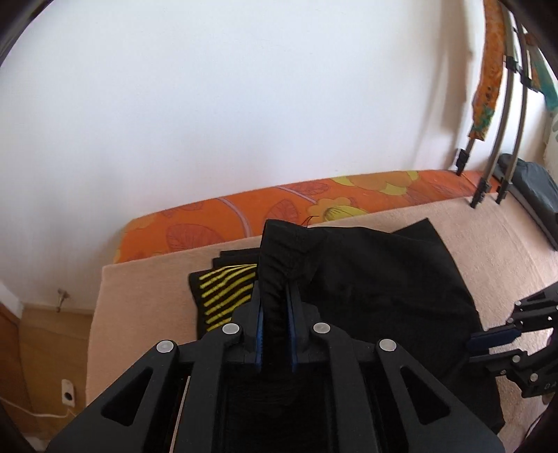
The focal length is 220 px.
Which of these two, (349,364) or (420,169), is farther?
(420,169)

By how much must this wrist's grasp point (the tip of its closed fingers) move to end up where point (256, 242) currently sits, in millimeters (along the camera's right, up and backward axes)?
(-19, 25, -86)

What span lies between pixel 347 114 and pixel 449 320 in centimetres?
24.4

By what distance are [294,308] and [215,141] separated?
8.06 inches

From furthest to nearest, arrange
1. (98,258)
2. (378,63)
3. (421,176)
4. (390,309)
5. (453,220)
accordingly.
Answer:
(98,258) > (421,176) > (453,220) > (378,63) > (390,309)

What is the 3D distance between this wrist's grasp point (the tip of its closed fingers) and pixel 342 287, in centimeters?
6.1

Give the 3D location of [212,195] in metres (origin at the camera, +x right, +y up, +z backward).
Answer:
(-0.086, 0.051, -0.276)

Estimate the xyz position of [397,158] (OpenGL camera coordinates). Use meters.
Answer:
(0.185, 0.114, -0.274)

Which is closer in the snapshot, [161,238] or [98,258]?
[161,238]

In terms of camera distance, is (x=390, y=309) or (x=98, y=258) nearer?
(x=390, y=309)

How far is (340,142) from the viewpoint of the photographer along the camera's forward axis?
24.7 cm

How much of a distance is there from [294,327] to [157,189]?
25.5cm

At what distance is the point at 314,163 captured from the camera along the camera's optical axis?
0.872ft

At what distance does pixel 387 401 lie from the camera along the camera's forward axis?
0.144ft

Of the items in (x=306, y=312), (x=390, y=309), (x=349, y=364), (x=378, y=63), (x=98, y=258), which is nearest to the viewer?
(x=349, y=364)

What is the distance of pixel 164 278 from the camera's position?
0.20 m

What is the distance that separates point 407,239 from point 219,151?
8.75 inches

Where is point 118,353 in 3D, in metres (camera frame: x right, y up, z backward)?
(-0.150, -0.114, -0.138)

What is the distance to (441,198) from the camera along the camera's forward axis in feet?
0.81

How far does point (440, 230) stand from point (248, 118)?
0.26m

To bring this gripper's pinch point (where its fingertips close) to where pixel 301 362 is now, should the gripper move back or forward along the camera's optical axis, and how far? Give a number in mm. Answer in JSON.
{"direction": "back", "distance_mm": 65}

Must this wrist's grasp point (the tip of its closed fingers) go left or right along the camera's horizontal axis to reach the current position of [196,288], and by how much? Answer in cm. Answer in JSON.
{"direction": "left", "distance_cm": 6.1}

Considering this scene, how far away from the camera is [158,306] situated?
0.17m

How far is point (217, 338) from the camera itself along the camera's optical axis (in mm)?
71

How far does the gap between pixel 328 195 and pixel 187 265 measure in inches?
7.29

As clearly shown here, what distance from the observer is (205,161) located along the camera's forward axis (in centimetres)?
23.7

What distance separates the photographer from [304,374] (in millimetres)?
68
